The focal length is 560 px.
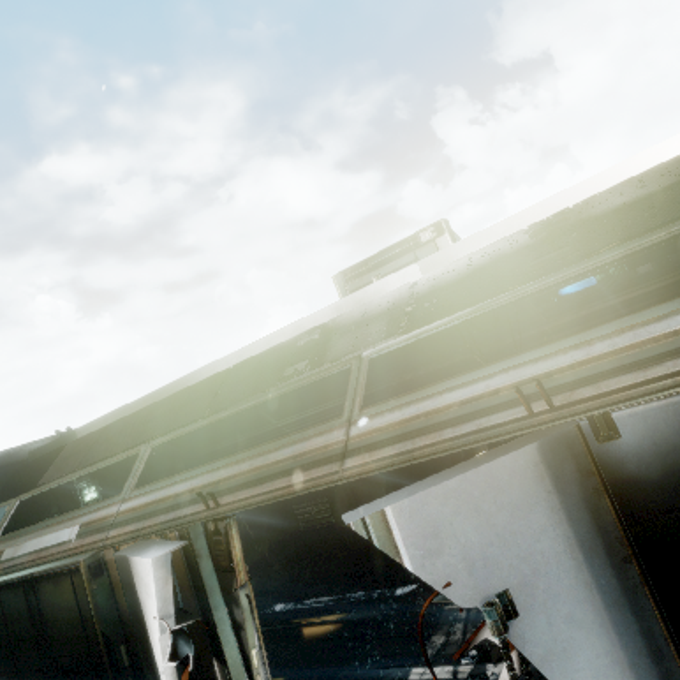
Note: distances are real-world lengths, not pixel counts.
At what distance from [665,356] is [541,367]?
0.83 m

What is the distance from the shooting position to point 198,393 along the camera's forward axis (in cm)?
928

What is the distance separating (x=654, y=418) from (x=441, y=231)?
22.8 ft

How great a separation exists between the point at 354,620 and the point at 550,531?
8.28 m

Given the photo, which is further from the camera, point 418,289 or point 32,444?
point 32,444

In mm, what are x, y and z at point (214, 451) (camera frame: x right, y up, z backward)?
(-3396, -2912, -16277)

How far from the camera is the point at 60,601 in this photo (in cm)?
706

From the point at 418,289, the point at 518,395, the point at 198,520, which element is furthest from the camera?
the point at 418,289

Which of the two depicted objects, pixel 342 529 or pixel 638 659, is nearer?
pixel 638 659

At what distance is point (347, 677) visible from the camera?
882 cm

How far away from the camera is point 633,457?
3378 mm

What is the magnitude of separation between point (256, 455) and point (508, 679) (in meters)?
3.12

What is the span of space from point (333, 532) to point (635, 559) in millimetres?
12593

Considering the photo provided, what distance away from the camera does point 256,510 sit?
17638 mm

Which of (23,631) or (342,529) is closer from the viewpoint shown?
(23,631)

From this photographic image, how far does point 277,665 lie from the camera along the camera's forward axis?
33.9 ft

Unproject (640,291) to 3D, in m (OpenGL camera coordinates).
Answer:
(5.16, 0.86, -9.38)

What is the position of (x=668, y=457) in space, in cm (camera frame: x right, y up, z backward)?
(189, -65, -327)

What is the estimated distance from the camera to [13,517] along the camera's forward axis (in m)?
13.1

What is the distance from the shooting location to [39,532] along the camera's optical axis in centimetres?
839

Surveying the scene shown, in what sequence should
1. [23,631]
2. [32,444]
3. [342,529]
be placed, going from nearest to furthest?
1. [23,631]
2. [32,444]
3. [342,529]

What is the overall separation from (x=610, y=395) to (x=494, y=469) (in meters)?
0.90

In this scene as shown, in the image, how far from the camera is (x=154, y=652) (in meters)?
5.50
